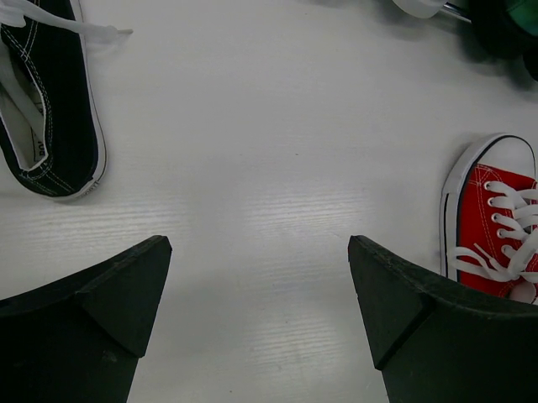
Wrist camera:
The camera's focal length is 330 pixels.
The TCP must translate sideways to align with the red sneaker at <490, 193>, by 0.23 metres to the right.
The red sneaker at <490, 193> lies ahead of the gripper tips, along the gripper axis, by 0.13 metres.
The black sneaker at <51, 133> sits 0.16 metres from the gripper's fingertips.
